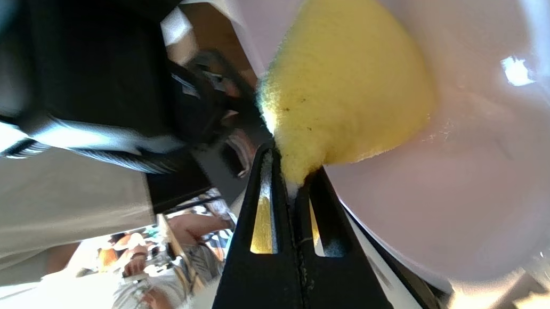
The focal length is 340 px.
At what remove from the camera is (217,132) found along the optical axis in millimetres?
526

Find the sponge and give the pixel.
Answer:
(347, 90)

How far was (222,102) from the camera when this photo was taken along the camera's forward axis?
1.656 feet

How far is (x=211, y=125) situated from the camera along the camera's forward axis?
508 millimetres

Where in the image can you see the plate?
(469, 186)

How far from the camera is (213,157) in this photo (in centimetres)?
53.8

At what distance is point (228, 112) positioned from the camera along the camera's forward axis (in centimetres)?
51.4
